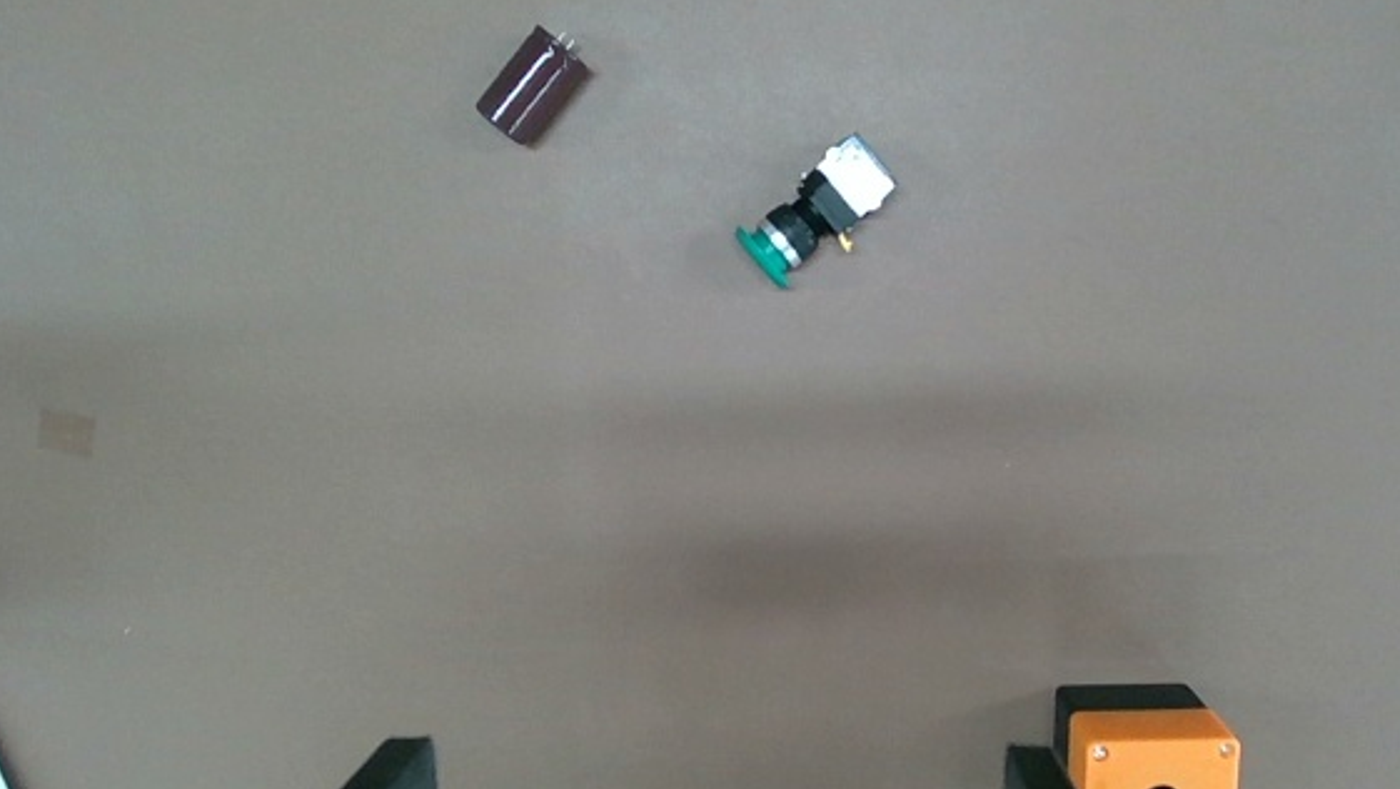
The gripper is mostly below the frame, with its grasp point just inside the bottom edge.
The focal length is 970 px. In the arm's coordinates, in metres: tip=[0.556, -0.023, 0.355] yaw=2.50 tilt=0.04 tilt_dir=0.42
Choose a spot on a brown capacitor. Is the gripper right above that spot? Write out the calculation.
Brown capacitor: pixel (545, 73)
Spot straight below the gripper: (777, 427)
Gap right in the picture ≈ -0.108 m
Gap up in the picture ≈ 0.179 m
Picture right, in the arm's axes = (cos(yaw), sin(yaw)) = (cos(2.50), sin(2.50)) = (-0.801, 0.598)
Picture up, in the arm's axes = (-sin(yaw), cos(yaw)) = (-0.598, -0.801)
Move = gap right × picture right + gap up × picture up = -0.108 × (-0.801, 0.598) + 0.179 × (-0.598, -0.801) = (-0.021, -0.208) m
New position = tip + move = (0.556, -0.023) + (-0.021, -0.208) = (0.535, -0.231) m
Length of the move = √((-0.021)² + (-0.208)²) = 0.209 m
Lined up (within 0.02 m)? 0.209 ≥ 0.02, so no
